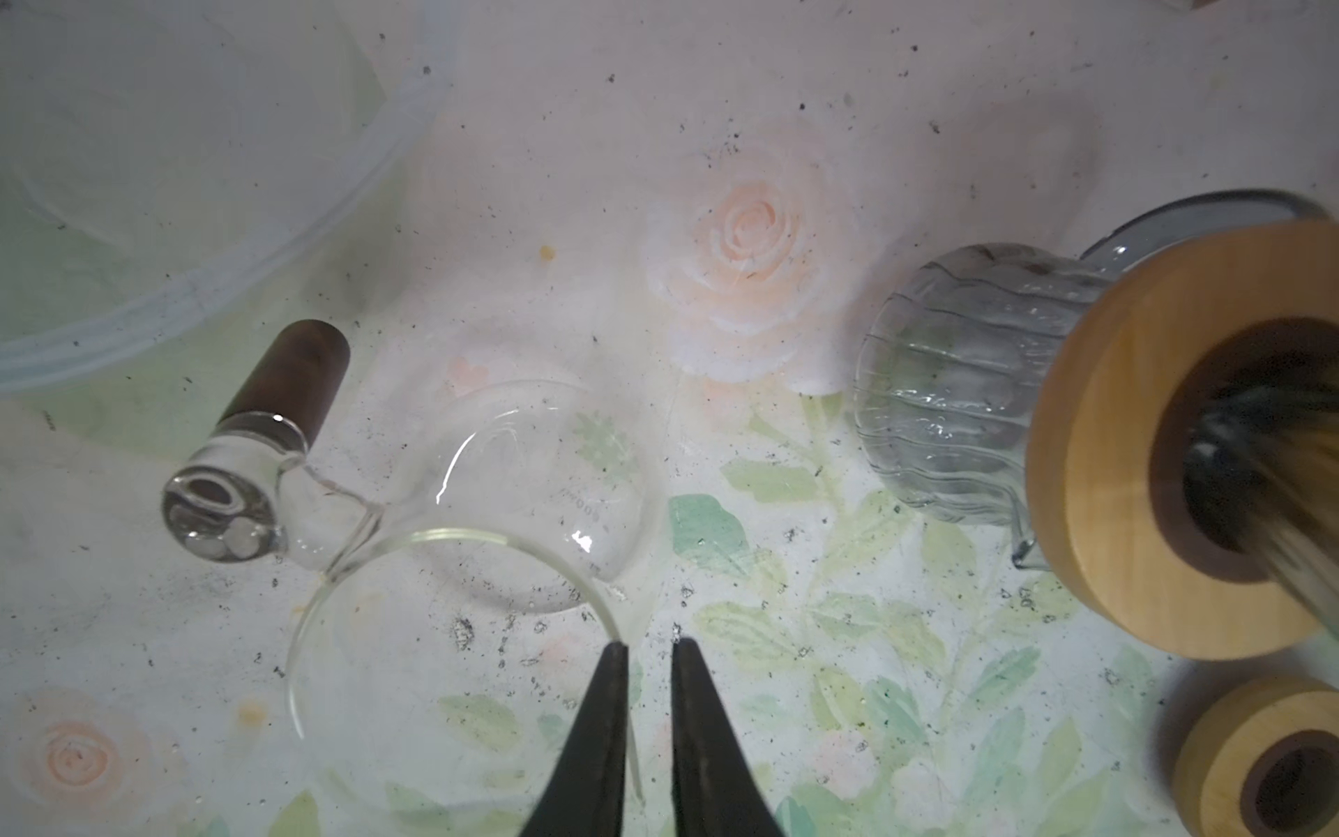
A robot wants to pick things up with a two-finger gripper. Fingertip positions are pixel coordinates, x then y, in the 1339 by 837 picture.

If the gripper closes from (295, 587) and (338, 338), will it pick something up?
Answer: Yes

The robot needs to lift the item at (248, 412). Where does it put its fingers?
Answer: [[260, 315], [280, 583]]

